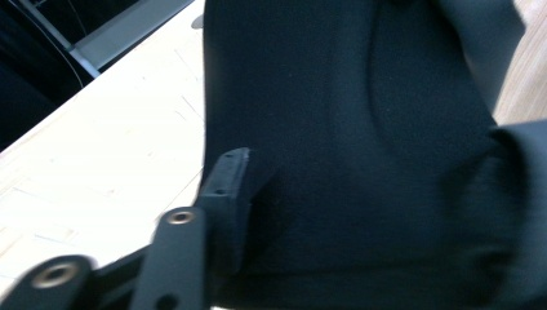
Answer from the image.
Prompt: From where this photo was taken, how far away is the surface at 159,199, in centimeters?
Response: It's about 24.3 cm away.

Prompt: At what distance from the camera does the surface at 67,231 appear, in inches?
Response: The depth is 10.1 in.

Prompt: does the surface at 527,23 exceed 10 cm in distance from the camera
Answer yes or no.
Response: yes

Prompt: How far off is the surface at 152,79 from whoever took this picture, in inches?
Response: Looks like 14.7 in.

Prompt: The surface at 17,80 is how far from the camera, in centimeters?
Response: Approximately 115.1 cm.

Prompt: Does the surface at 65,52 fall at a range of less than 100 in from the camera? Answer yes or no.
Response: yes

